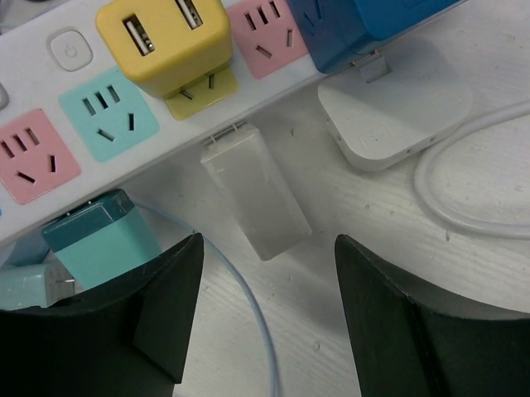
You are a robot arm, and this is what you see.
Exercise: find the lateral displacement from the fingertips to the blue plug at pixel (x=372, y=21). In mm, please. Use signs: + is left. -31
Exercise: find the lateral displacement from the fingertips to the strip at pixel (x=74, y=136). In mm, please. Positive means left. 86
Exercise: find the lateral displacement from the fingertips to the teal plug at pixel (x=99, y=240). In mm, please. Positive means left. 82
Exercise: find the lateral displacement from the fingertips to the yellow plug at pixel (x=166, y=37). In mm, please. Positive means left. 32
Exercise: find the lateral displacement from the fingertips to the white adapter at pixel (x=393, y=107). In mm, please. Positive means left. -60
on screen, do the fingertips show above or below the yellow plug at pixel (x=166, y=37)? Below
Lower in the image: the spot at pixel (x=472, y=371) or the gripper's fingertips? The spot at pixel (x=472, y=371)
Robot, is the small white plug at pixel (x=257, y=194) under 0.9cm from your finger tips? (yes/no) No
